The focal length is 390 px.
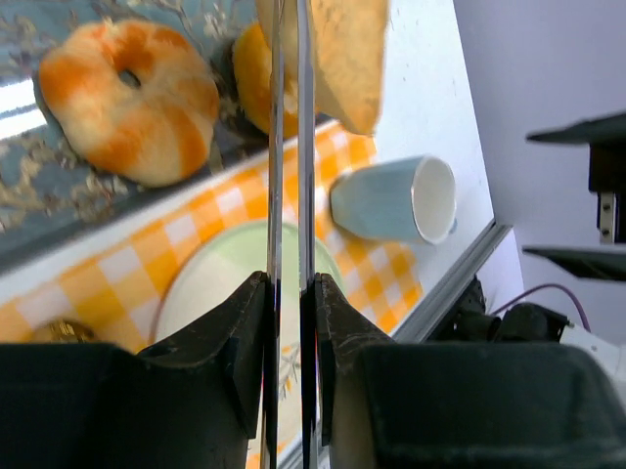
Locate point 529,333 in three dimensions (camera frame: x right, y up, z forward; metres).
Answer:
(0.299, -0.128, 0.508)

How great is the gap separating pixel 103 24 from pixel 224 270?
0.194 m

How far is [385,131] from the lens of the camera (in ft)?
1.597

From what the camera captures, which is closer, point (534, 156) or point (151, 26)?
point (151, 26)

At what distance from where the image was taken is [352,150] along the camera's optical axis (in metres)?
0.427

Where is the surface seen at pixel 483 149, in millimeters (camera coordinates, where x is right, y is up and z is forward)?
(343, 172, 736)

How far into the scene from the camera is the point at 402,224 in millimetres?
348

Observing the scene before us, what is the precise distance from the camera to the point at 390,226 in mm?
361

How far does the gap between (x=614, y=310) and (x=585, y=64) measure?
0.478m

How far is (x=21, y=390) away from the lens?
3.2 cm

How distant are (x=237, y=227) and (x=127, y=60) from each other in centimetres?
14.5

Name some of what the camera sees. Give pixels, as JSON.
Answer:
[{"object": "tong blades", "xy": [307, 148]}]

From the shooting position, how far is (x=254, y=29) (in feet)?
1.014

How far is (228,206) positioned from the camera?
32.6cm

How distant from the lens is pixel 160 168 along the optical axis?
255 millimetres

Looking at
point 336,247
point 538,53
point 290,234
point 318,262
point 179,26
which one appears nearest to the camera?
point 179,26

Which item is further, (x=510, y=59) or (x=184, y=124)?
(x=510, y=59)

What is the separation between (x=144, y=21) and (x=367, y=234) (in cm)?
26.5
